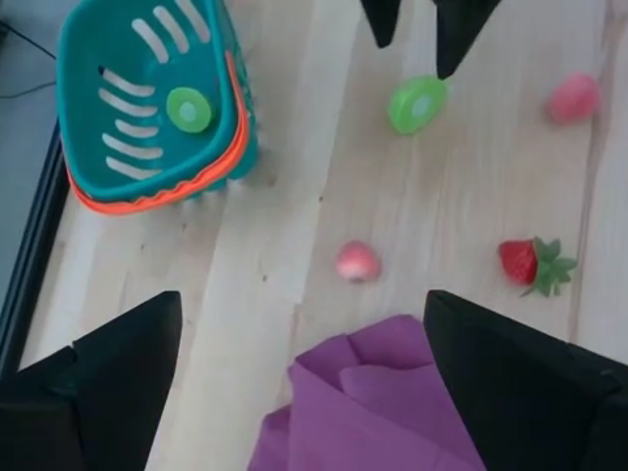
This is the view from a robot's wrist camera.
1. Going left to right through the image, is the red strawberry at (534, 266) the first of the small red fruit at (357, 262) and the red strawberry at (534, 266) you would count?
no
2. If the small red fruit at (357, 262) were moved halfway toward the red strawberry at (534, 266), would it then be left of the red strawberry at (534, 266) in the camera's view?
yes
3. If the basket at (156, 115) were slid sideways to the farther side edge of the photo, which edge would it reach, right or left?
right
